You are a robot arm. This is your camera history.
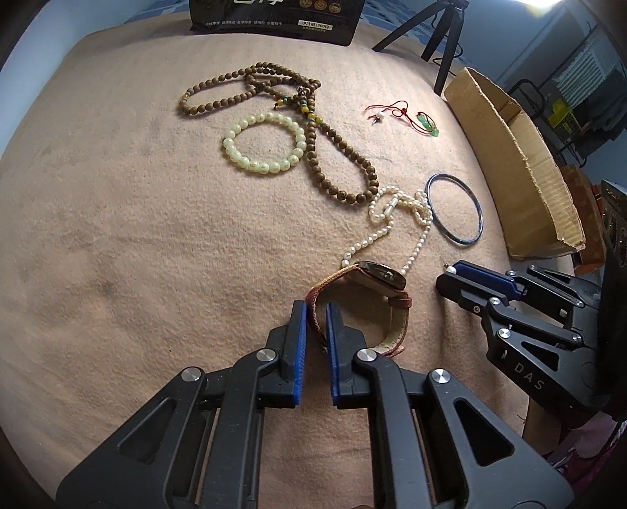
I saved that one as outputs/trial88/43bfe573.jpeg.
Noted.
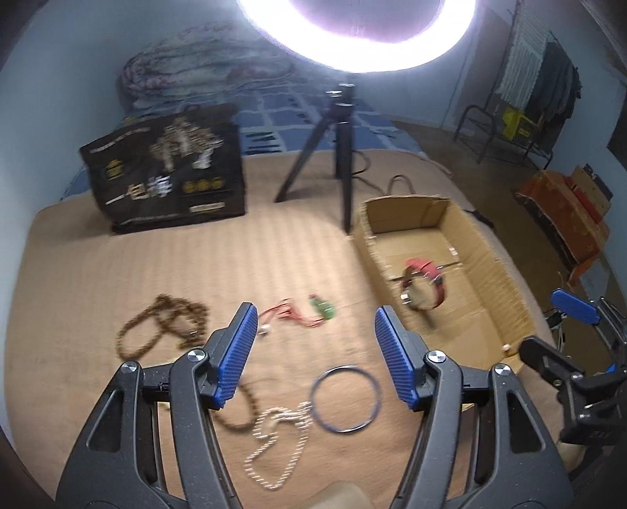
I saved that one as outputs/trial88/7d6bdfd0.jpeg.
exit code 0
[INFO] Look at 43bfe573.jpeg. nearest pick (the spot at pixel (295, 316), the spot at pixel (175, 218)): spot at pixel (295, 316)
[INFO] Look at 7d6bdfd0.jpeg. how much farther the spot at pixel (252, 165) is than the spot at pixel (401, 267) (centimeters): 11.8
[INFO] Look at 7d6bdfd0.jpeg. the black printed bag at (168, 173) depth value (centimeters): 27.0
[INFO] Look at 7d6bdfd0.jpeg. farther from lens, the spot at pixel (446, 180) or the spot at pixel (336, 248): spot at pixel (446, 180)
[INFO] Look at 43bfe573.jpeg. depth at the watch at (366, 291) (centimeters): 14.1
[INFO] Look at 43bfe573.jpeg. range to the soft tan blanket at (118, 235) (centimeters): 11.7
